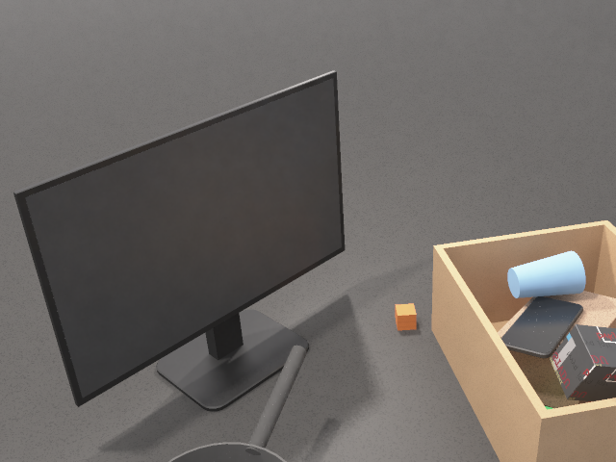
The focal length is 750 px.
Q1. How far does the camera sit from the cube at (405, 317)? A rough figure will do.
A1. About 128 centimetres.

Q2. Measure the straight-line distance from the spot at (552, 214) to the monitor at (191, 245). A rough figure will do.
A2. About 87 centimetres.

Q3. The monitor at (191, 245) — depth? A rough figure will do.
A3. About 110 centimetres.

Q4. From this vantage point, how far off is the phone at (542, 326)? A rough figure will do.
A4. About 106 centimetres.

Q5. Give me the range from the camera to the cup at (548, 276). A rough figure will do.
A5. About 112 centimetres.

Q6. Is the spot at (552, 214) nearer the camera than the spot at (192, 309) is? True or false?
A6. False.

Q7. Depth to the spot at (558, 318), please. A rough figure will do.
A7. About 108 centimetres.

